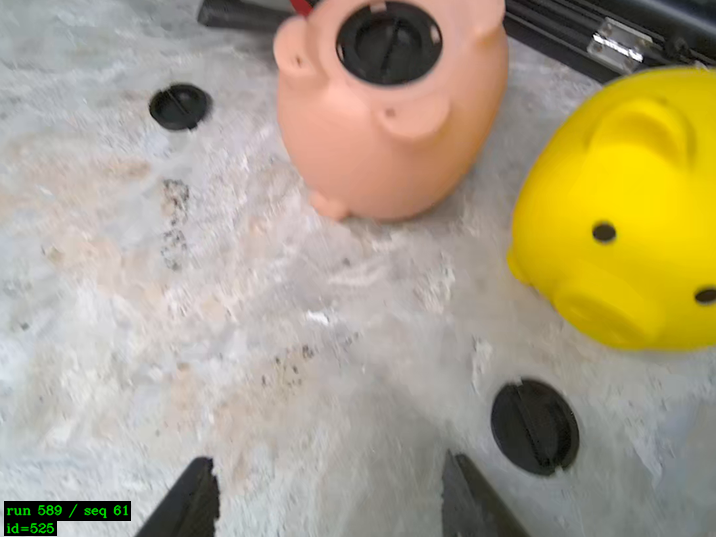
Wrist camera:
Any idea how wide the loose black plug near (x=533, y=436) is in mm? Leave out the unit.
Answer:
38
